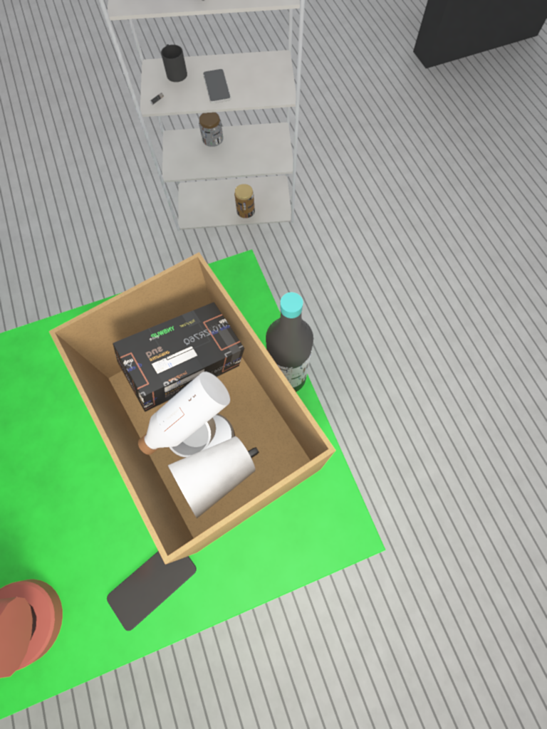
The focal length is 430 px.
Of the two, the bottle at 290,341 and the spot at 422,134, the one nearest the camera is the bottle at 290,341.
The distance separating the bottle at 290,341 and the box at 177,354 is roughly 178 mm.
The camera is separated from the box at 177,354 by 659 mm.
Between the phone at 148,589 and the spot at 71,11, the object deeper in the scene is the spot at 71,11.
